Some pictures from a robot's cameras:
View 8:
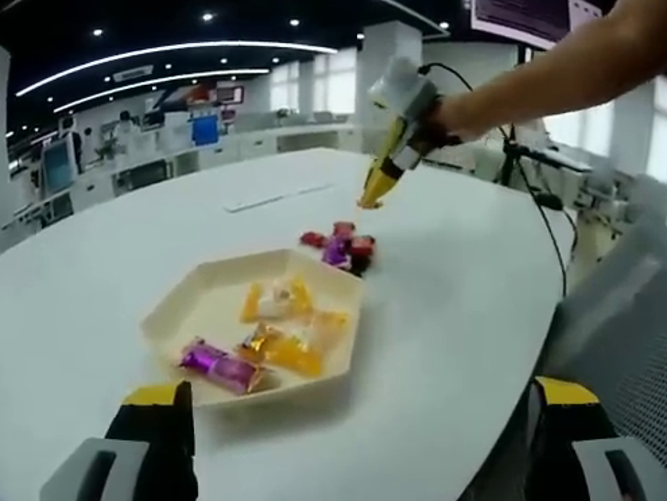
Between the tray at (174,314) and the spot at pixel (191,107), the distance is 686.1 cm.
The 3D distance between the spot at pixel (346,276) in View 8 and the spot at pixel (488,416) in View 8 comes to 18.9 cm.
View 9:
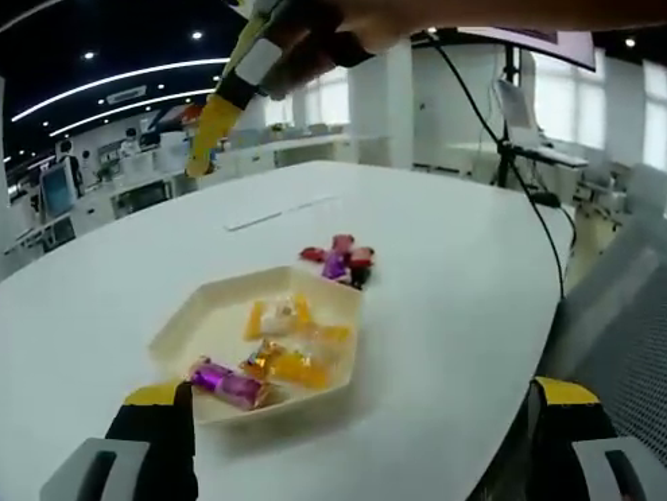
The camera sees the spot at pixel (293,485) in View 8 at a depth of 13.3 cm.
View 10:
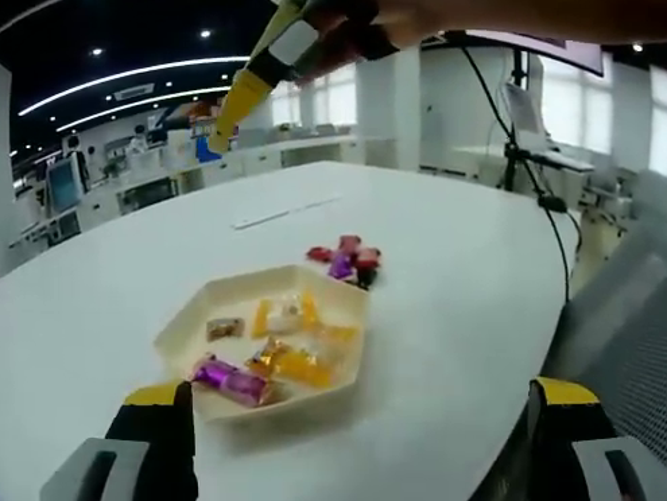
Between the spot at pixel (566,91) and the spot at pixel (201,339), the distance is 498.1 cm.
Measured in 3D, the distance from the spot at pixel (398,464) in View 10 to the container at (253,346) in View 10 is 17.3 cm.
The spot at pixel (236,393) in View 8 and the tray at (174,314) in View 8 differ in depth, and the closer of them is the spot at pixel (236,393) in View 8.
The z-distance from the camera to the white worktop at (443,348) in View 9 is 24.6 cm.
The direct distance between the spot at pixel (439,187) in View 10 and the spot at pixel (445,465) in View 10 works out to 82.2 cm.
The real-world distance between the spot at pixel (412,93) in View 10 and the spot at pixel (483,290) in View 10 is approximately 464.9 cm.
